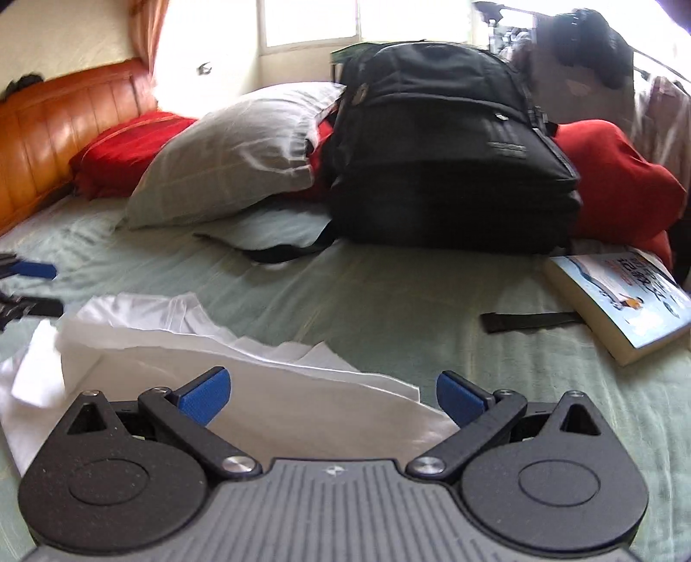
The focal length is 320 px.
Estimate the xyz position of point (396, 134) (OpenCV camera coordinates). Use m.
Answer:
(0.070, -0.179, 0.327)

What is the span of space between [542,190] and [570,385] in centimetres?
20.8

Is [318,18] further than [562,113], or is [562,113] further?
[318,18]

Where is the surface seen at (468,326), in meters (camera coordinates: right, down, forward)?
(0.132, 0.033, 0.296)

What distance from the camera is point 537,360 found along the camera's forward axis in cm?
25.5

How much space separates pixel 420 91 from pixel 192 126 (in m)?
0.542

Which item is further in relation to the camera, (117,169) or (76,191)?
(76,191)

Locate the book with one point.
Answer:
(622, 303)

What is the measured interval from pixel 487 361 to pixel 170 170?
62.1 cm

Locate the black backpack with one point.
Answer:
(449, 143)

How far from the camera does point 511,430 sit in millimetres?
77

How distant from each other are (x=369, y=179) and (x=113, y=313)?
1.134ft

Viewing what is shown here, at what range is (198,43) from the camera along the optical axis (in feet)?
4.925

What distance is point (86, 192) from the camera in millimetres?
817

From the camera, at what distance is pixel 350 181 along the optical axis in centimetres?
33.6

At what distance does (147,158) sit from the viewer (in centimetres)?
72.3

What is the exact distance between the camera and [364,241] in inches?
17.09

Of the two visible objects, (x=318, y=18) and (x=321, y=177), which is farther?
(x=318, y=18)

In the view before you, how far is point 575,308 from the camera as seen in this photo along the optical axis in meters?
0.311
